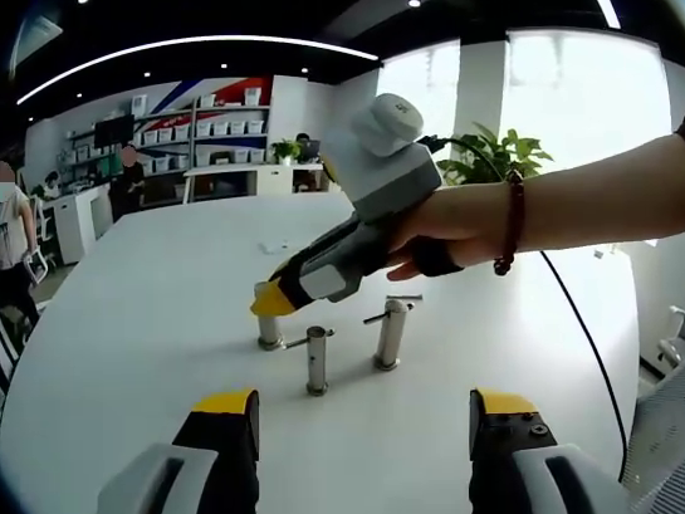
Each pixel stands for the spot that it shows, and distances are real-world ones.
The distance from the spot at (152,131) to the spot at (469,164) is 5.21 metres.
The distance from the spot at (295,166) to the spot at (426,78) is 2.28 metres.
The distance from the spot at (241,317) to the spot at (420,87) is 4.07 metres.
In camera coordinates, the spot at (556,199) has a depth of 0.13 metres.
